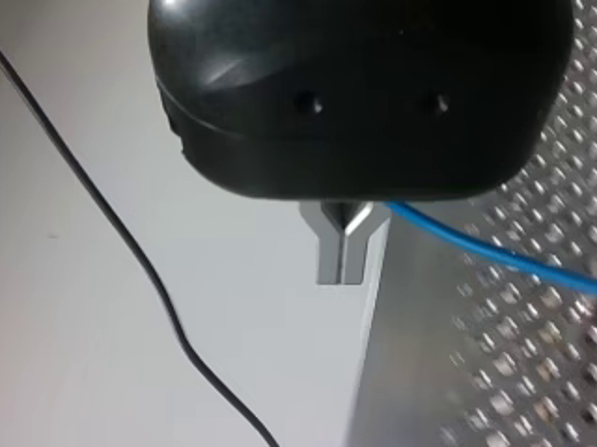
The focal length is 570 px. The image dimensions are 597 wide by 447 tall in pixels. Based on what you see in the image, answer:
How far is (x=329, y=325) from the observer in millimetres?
322

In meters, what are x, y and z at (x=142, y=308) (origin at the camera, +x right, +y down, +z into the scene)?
(-0.100, 0.055, 0.363)

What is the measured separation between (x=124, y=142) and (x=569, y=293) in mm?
333

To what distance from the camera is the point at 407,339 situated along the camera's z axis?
11.89 inches

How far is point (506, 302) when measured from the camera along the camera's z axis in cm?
30.1

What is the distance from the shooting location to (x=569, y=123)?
351mm

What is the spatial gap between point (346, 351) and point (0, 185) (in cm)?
31.9

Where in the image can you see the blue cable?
(532, 270)

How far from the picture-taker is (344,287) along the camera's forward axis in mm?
332

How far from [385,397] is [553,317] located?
0.314ft

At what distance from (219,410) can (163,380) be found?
42mm

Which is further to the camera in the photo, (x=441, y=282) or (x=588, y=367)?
(x=441, y=282)

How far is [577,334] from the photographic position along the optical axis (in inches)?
11.17

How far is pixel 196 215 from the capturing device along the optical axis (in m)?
0.390

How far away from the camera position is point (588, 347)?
0.915 ft

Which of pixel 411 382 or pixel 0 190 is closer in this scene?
pixel 411 382

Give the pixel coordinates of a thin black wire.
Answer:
(111,213)

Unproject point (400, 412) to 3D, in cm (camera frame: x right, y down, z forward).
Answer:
(5.1, 9.5, 28.3)

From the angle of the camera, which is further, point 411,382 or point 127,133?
point 127,133
